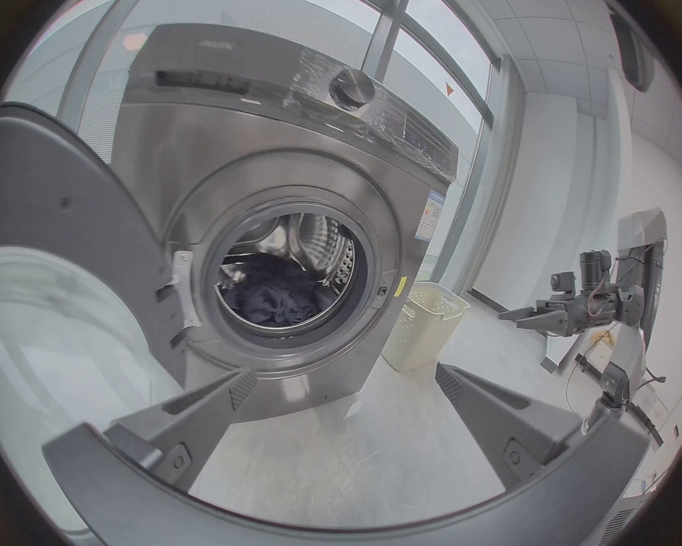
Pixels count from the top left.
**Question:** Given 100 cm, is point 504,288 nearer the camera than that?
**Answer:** no

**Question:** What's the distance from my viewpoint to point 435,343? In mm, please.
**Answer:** 797 mm

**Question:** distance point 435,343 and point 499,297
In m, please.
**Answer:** 1.853 m

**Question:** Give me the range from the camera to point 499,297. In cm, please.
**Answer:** 189.6 cm

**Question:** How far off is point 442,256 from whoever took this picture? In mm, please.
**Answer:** 1894 mm

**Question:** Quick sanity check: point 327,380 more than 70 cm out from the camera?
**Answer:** no

